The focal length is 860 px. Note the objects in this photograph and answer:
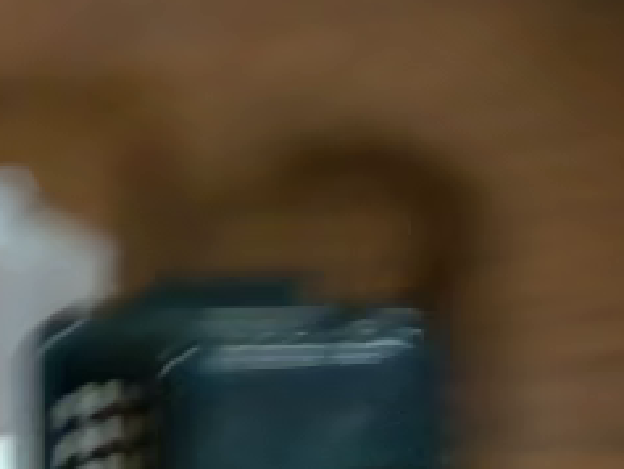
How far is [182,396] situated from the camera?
342 millimetres

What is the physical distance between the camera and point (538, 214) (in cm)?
33.0

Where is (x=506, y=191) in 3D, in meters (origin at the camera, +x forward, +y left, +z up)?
(0.334, -0.077, 0.017)

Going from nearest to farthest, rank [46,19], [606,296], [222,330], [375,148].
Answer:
[222,330] → [606,296] → [375,148] → [46,19]

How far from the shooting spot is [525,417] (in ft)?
1.05

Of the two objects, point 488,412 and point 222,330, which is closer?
point 222,330

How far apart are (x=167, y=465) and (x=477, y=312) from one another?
137 millimetres

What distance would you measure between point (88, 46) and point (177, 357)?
0.14 metres

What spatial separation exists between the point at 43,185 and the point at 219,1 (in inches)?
4.12

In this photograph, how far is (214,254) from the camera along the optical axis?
0.35 metres

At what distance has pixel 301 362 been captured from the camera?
337 millimetres

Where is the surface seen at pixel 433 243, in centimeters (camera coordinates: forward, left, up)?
(33.7, -4.8, -0.4)

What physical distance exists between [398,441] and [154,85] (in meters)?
0.17

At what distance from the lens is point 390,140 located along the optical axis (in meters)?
0.34

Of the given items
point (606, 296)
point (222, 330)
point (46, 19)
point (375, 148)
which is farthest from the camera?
point (46, 19)

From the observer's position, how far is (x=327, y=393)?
333mm

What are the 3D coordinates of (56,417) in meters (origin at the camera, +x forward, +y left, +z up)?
(0.275, 0.080, -0.058)

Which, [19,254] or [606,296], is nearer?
[606,296]

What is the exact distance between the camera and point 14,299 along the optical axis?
0.36m

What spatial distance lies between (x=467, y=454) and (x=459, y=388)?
0.085 ft

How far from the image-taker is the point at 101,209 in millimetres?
363

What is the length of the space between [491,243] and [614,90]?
7.7cm

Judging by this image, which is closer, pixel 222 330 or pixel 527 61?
pixel 222 330
